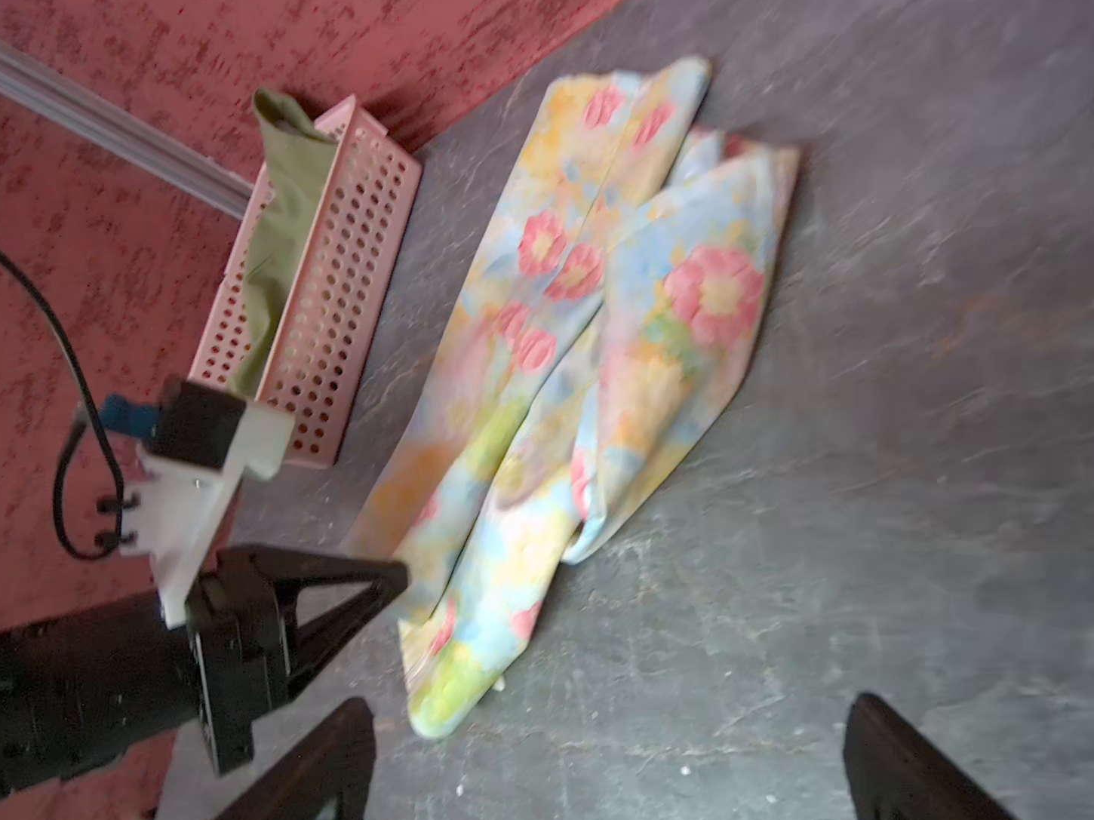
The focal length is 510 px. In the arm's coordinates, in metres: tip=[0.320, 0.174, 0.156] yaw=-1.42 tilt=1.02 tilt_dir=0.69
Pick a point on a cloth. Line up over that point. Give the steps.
Cloth: at (578, 294)
Spot straight below the gripper: (833, 679)
Offset right in the picture ≈ -0.111 m
Offset up in the picture ≈ 0.201 m
Picture right, in the arm's axes = (cos(yaw), sin(yaw)) = (cos(-1.42), sin(-1.42)) = (0.150, -0.989)
Picture up, in the arm's axes = (-sin(yaw), cos(yaw)) = (0.989, 0.150)
Move = offset right × picture right + offset up × picture up = -0.111 × (0.150, -0.989) + 0.201 × (0.989, 0.150) = (0.182, 0.140) m
New position = tip + move = (0.320, 0.174) + (0.182, 0.140) = (0.502, 0.314) m
Length of the move = √(0.182² + 0.140²) = 0.230 m
Lined up to begin with (within 0.02 m)? 0.230 ≥ 0.02, so no
